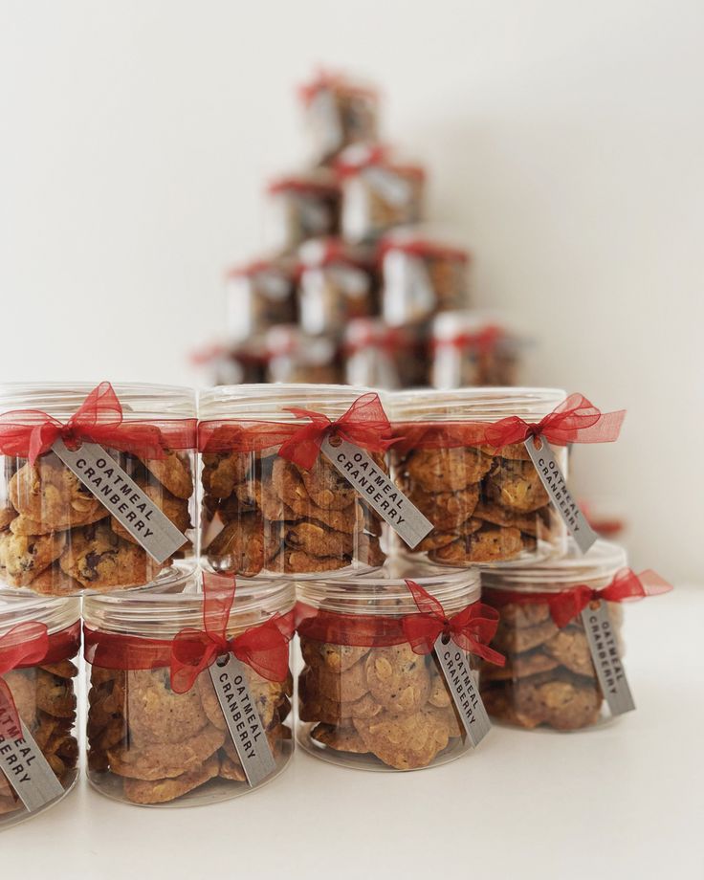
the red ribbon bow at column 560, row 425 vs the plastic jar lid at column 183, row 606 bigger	The plastic jar lid
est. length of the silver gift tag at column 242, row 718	0.055 m
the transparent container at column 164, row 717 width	0.085 m
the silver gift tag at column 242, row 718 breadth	0.014 m
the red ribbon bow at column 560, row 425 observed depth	0.569 m
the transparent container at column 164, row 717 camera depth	0.507 m
